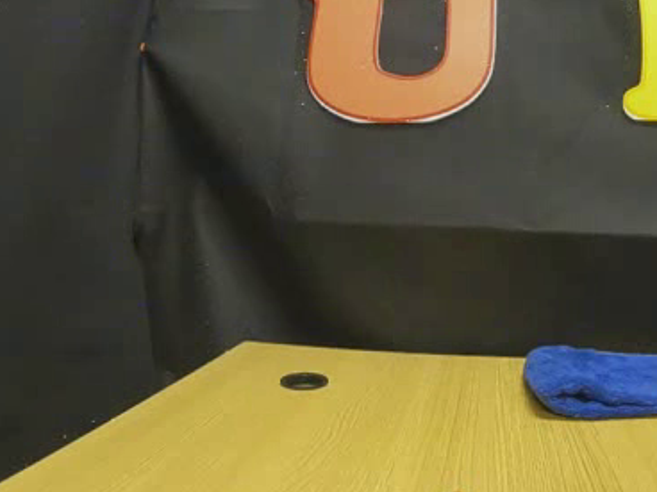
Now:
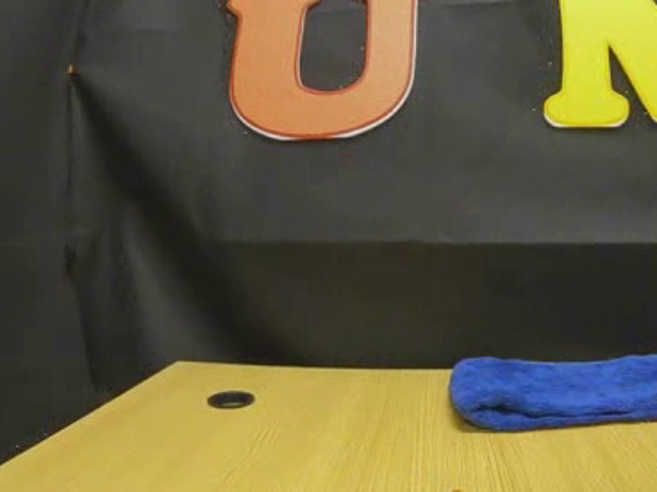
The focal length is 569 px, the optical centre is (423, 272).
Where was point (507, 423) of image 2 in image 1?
[586, 411]
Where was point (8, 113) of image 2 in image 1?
[76, 90]
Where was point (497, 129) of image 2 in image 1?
[575, 120]
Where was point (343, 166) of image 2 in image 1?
[421, 151]
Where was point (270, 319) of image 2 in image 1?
[344, 302]
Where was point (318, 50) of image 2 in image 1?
[396, 36]
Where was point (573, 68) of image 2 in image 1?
[652, 62]
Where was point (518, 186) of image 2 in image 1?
[598, 177]
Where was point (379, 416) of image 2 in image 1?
[455, 401]
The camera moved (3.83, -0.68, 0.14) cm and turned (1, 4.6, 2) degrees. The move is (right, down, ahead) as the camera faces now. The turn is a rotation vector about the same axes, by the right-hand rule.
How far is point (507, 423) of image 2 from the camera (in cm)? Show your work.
Same point in image 1: (586, 411)
Lens distortion: too large to triangulate
Depth by eye ≈ 51.6 cm
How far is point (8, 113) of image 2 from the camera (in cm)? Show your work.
Same point in image 1: (76, 90)
Lens distortion: too large to triangulate
Depth by eye ≈ 63.6 cm
